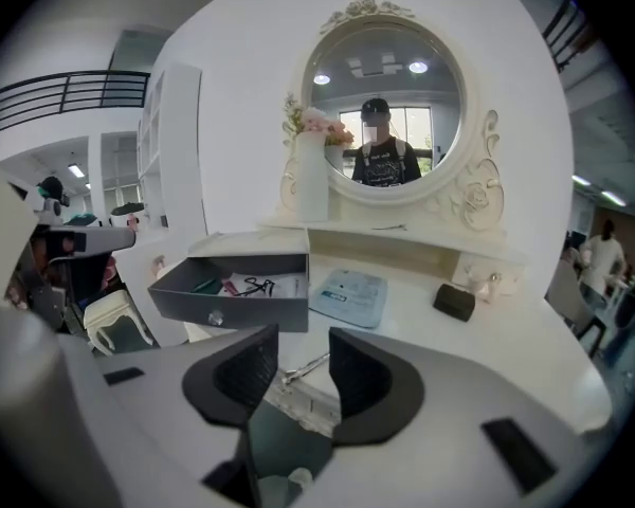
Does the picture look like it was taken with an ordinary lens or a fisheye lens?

A fisheye lens, with dark corners

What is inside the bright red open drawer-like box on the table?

The box is dark grey, not red; it holds small items, including something with black loops.

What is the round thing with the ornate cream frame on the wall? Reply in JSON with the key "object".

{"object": "mirror"}

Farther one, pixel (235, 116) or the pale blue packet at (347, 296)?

That would be pixel (235, 116).

